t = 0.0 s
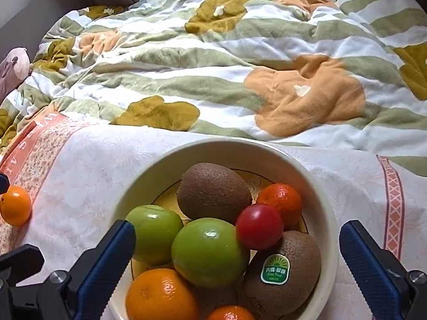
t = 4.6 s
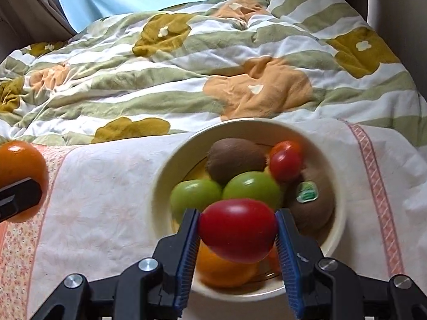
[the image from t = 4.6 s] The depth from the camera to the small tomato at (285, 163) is 22.6 centimetres.
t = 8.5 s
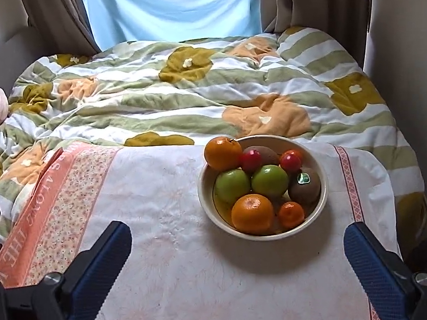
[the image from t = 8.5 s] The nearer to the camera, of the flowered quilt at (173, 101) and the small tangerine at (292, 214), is the small tangerine.
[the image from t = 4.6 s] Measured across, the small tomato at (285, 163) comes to 3.1 centimetres.
